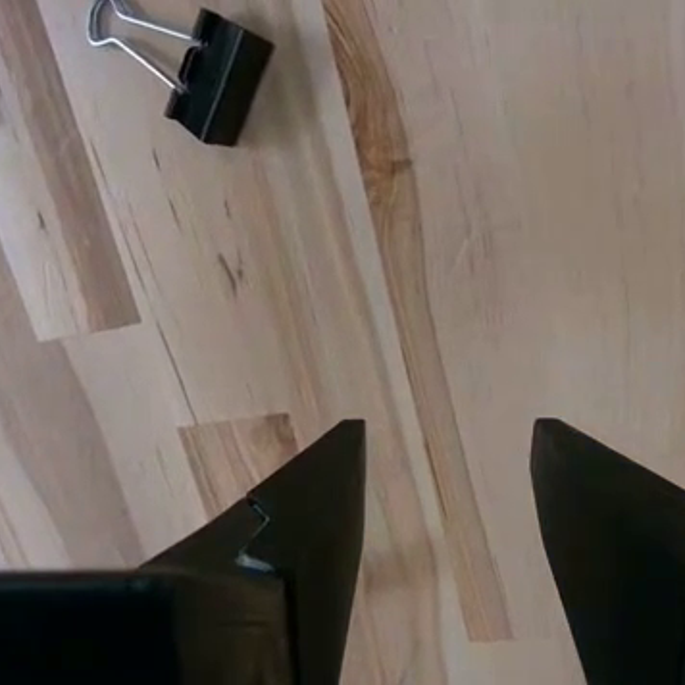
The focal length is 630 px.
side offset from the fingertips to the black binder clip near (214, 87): left: 6.5 centimetres
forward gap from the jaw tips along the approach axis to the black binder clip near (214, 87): 9.5 centimetres
